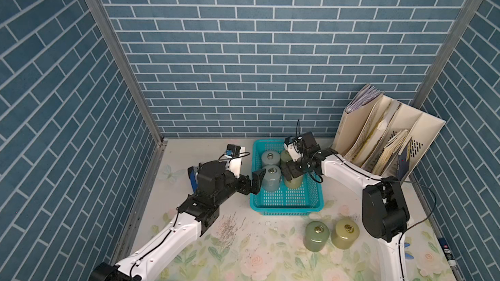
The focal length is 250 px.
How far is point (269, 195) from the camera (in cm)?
103.4
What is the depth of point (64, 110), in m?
0.688
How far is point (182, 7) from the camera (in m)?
0.820
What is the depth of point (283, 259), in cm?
86.7
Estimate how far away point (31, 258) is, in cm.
59.0
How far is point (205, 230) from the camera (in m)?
0.603
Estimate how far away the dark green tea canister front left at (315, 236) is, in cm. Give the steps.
Physical size ≈ 8.3 cm
Opposite edges: (304, 230), (326, 241)
Apparent size = √((326 - 304)² + (241 - 230)²) = 25 px
Depth = focal length × physical size / apparent size = 250 × 8.3 / 25 = 83.0 cm
